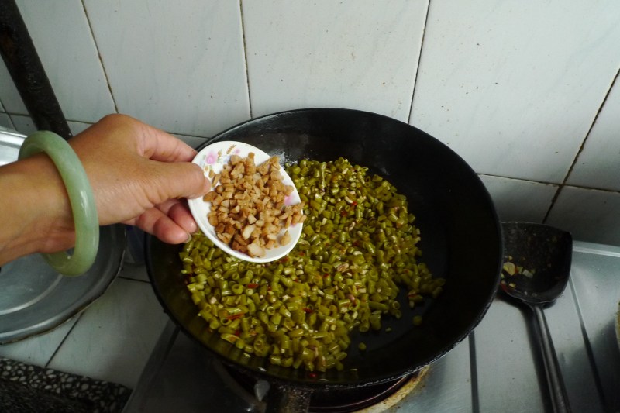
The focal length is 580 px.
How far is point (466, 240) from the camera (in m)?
0.46
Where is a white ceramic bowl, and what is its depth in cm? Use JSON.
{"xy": [203, 208], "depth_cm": 44.0}
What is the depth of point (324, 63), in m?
0.47
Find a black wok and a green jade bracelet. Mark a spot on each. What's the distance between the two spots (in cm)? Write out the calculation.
Black wok: pixel (438, 223), depth ≈ 49.6 cm
Green jade bracelet: pixel (75, 199), depth ≈ 33.0 cm
Offset in the image plane ≈ 24.3 cm
Depth offset = 49.6 − 33.0 = 16.6 cm
Distance = √(offset in the image plane² + depth offset²) = √(24.3² + 16.6²) = 29.4 cm
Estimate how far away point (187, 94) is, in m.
0.51
